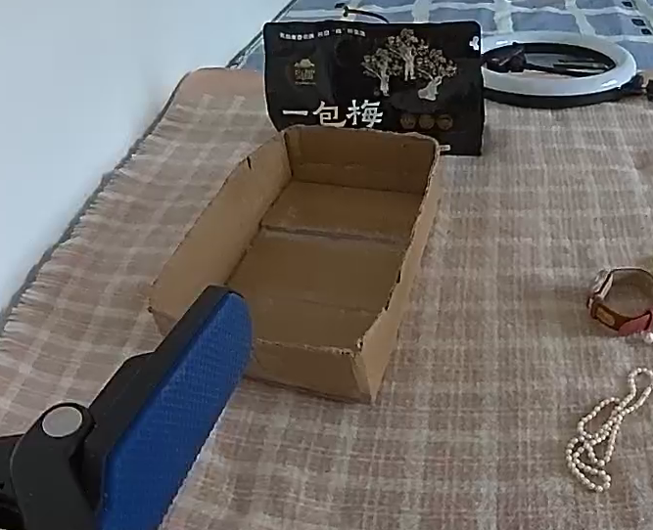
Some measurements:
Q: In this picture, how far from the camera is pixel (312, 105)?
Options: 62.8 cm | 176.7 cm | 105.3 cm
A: 62.8 cm
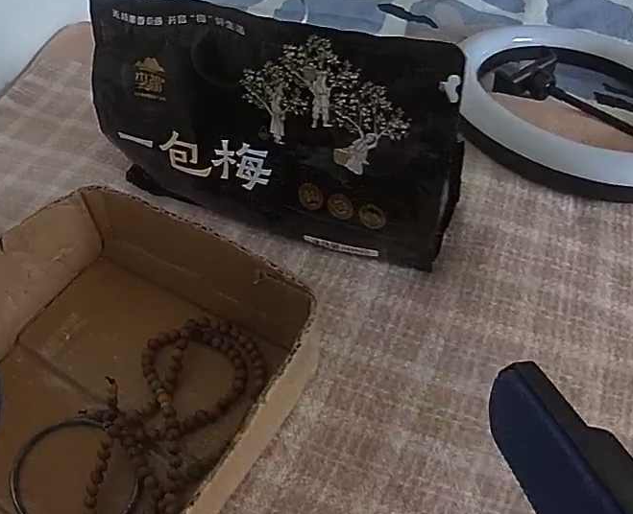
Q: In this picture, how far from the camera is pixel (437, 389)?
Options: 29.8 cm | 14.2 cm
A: 29.8 cm
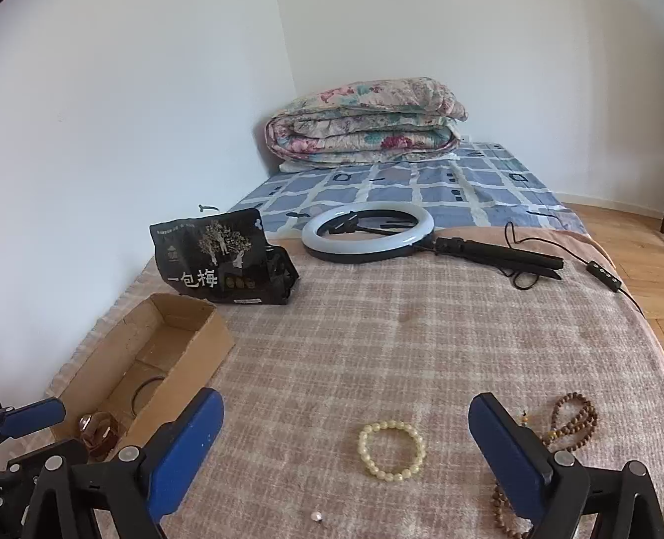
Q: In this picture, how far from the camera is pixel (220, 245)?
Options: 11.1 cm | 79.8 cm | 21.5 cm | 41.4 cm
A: 41.4 cm
